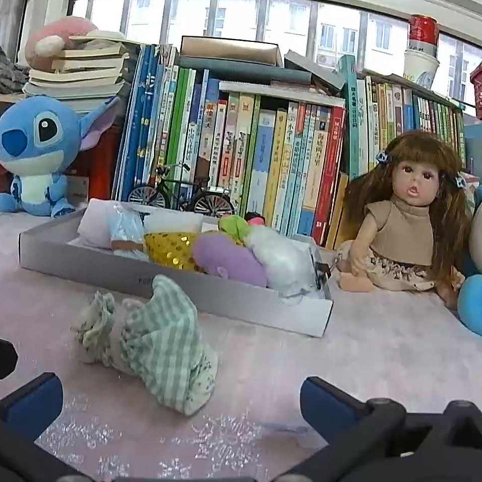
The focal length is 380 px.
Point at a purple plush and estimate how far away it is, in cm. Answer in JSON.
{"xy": [215, 253], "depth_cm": 33.7}
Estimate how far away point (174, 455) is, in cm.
18.2
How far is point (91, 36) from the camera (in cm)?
56.1
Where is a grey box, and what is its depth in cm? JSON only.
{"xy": [44, 250], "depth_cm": 34.6}
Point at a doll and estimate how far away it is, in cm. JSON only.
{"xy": [409, 205], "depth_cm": 42.6}
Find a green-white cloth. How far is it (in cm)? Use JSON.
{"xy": [154, 339], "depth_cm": 20.7}
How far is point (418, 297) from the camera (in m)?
0.436
